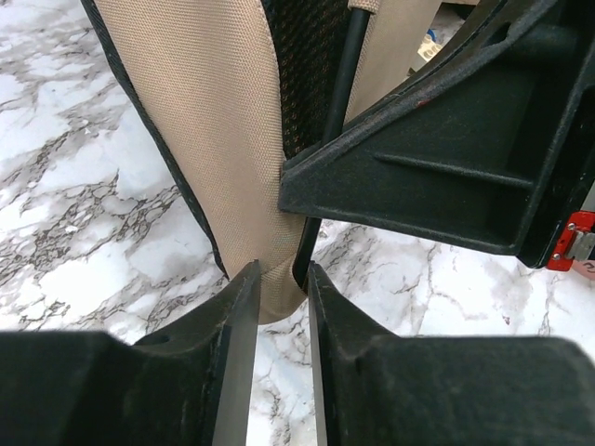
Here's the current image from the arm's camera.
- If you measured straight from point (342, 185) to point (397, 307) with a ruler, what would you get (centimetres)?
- About 21.0 cm
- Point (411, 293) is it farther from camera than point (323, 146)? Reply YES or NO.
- YES
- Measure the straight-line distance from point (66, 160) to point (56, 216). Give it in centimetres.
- About 4.8 cm
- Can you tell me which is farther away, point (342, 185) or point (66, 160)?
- Point (66, 160)
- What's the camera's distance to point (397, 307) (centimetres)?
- About 30.4 cm
